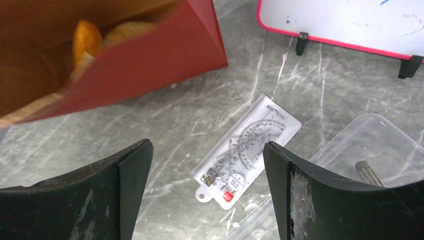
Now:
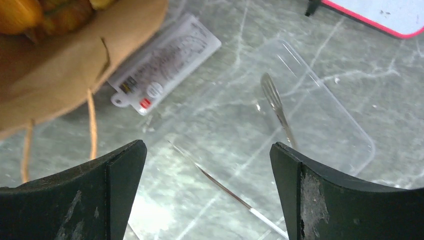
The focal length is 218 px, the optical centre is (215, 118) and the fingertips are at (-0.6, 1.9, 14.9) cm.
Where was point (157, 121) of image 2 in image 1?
[241, 215]
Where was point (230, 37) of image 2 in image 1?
[310, 115]
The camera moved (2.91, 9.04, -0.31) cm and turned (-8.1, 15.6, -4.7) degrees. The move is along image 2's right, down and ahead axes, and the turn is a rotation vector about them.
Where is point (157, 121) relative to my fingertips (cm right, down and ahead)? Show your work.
In image 1: (241, 215)
Lens distortion: small
Without the rotation = (241, 215) rotated by (8.1, -15.6, 4.7) degrees = (175, 180)
Shift in y = 180 - 121 = 59 px
Pixels from centre = 180 - 118 = 62 px
Depth = (focal length × move down - pixels from centre × move ahead) / shift = (218 × 9.04 - 62 × (-0.31)) / 59 = (1970.72 - (-19.22)) / 59 = 1989.94 / 59 = 33.7 cm
Right of the camera = (x - centre x) × depth / focal length = (157 - 215) × 33.7 / 218 = -9.0 cm
Down from the camera = (y - centre y) × depth / focal length = (121 - 118) × 33.7 / 218 = 0.5 cm
From the fingertips = (right, down, depth) - fingertips = (-9.0, 0.5, 33.7) - (-0.6, 1.9, 14.9) = (-8.4, -1.4, 18.8) cm
Between the fingers? no
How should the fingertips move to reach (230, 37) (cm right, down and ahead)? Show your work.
In image 1: (310, 115)
Lens distortion: small
Without the rotation = (310, 115) rotated by (8.1, -15.6, 4.7) degrees = (247, 90)
Shift in y = 90 - 37 = 53 px
Pixels from centre = 90 - 118 = -28 px
Depth = (focal length × move down - pixels from centre × move ahead) / shift = (218 × 9.04 - (-28) × (-0.31)) / 53 = (1970.72 - 8.68) / 53 = 1962.04 / 53 = 37.0 cm
Right of the camera ≈ 2.4 cm
Down from the camera ≈ -13.9 cm
From the fingertips = (right, down, depth) - fingertips = (2.4, -13.9, 37.0) - (-0.6, 1.9, 14.9) = (3.0, -15.8, 22.1) cm
Between the fingers? no
